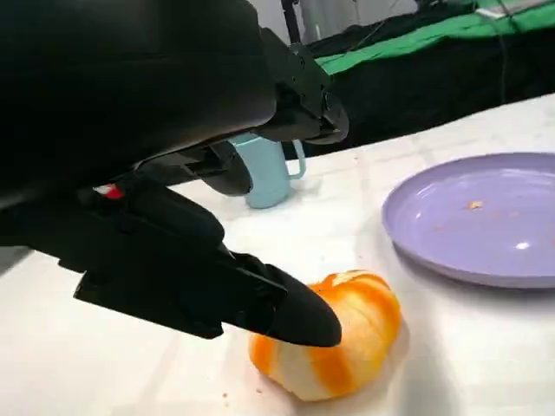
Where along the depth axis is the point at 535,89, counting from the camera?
The estimated depth of the point at 535,89 from the camera is 77.4 cm.
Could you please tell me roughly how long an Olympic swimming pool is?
An Olympic swimming pool is 50 metres long.
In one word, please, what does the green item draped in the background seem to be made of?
Fabric
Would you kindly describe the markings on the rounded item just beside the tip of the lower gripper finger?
It is pale with orange stripes.
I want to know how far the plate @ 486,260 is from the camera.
The estimated depth of the plate @ 486,260 from the camera is 26.5 cm.
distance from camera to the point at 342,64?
Measured from the camera, the point at 342,64 is 80.5 cm away.
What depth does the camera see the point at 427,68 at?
The camera sees the point at 427,68 at a depth of 77.4 cm.
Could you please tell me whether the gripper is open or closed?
The gripper is open, with a gap between its fingers.
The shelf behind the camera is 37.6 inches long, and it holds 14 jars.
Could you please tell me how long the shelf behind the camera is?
The shelf behind the camera is 37.6 inches long.
